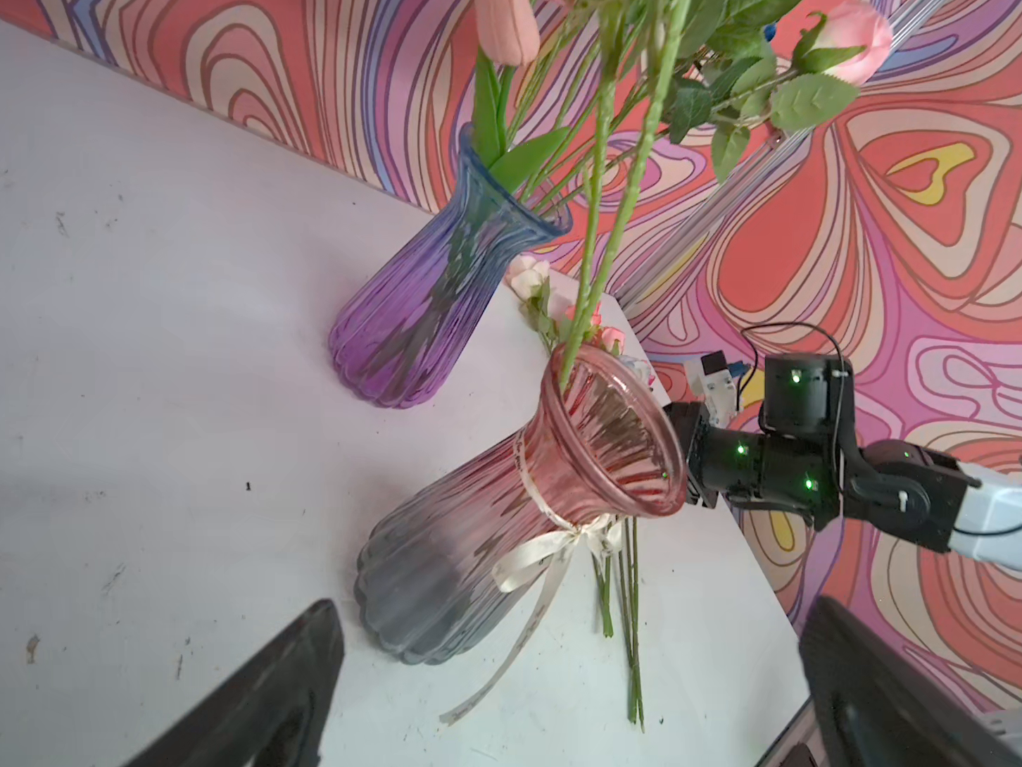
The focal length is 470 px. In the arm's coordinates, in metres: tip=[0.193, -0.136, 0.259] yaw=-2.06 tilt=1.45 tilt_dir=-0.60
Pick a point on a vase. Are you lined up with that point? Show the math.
Vase: at (406, 323)
Going straight down, the gripper lands: below the image
Gap right in the image: about -0.023 m
Gap up in the image: about 0.275 m
Image right, in the arm's axes = (cos(yaw), sin(yaw)) = (cos(-2.06), sin(-2.06)) = (-0.470, -0.883)
Image up, in the arm's axes = (-sin(yaw), cos(yaw)) = (0.883, -0.470)
Move = gap right * image right + gap up * image up = -0.023 * (-0.470, -0.883) + 0.275 * (0.883, -0.470) = (0.254, -0.109) m
New position = tip + move = (0.193, -0.136) + (0.254, -0.109) = (0.447, -0.245) m
Distance to move = sqrt(0.254^2 + (-0.109)^2) = 0.276 m
Lined up (within 0.02 m)? 0.276 >= 0.02, so no
